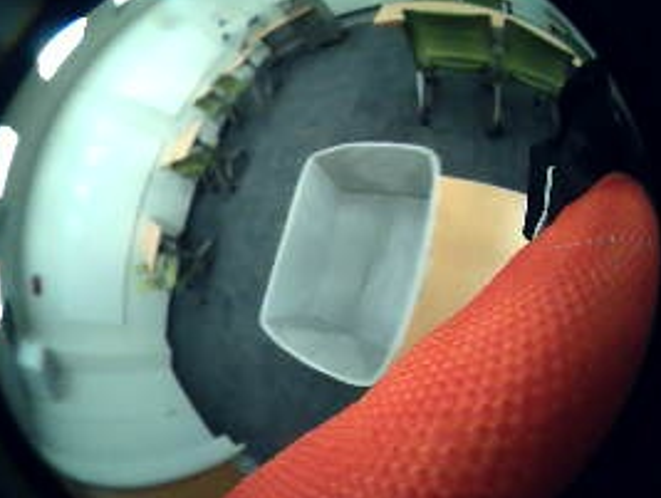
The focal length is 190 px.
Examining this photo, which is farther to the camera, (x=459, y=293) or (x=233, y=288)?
(x=233, y=288)

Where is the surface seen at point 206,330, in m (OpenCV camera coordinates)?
(-1.304, 0.940, 1.733)

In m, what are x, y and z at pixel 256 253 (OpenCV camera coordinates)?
(-0.638, 0.049, 1.584)

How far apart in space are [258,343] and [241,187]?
1.573m

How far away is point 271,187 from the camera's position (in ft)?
5.402

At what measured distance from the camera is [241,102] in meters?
2.215

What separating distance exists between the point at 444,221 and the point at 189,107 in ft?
10.430

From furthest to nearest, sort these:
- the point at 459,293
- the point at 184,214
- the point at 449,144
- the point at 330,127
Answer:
1. the point at 184,214
2. the point at 330,127
3. the point at 449,144
4. the point at 459,293

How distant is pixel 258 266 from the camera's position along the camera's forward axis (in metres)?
1.557

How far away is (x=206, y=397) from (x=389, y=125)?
330.1cm

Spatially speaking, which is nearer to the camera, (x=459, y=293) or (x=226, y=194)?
(x=459, y=293)

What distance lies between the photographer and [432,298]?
371 mm

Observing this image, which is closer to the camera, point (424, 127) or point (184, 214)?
point (424, 127)

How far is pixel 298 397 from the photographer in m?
1.230

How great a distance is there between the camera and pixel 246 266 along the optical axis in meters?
1.614

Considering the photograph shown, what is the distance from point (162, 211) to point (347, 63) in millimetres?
2920

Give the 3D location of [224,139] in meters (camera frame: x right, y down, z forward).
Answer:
(-1.515, -1.623, 2.259)

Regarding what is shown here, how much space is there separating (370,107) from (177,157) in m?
1.939

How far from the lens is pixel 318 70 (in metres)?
1.718

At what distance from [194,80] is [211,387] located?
13.493ft

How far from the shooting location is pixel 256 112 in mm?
2040

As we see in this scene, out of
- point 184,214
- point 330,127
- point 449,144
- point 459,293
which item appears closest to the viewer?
point 459,293

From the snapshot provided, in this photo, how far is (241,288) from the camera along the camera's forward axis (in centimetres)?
160.2
